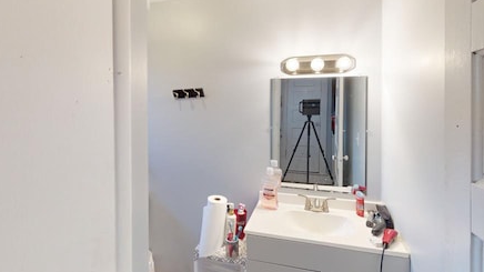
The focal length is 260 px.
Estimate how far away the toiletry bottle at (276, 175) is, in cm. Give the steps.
Endpoints: (270, 159), (281, 185)
Real size ≈ 17.9 cm
Apparent size = sqrt((281 - 270)^2 + (185 - 159)^2) = 28 px
Distance = focal length * real size / apparent size = 260 * 17.9 / 28 = 166.2 cm
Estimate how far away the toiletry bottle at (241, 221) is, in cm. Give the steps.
Endpoints: (241, 203), (241, 239)
Real size ≈ 22.5 cm
Apparent size = 239 - 203 = 36 px
Distance = focal length * real size / apparent size = 260 * 22.5 / 36 = 162.5 cm
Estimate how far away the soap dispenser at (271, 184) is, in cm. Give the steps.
Endpoints: (274, 159), (267, 209)
Real size ≈ 32.0 cm
Apparent size = sqrt((274 - 267)^2 + (209 - 159)^2) = 50 px
Distance = focal length * real size / apparent size = 260 * 32.0 / 50 = 166.4 cm
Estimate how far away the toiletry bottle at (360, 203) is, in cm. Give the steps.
Endpoints: (360, 191), (359, 216)
Real size ≈ 15.3 cm
Apparent size = sqrt((360 - 359)^2 + (216 - 191)^2) = 25 px
Distance = focal length * real size / apparent size = 260 * 15.3 / 25 = 159.1 cm
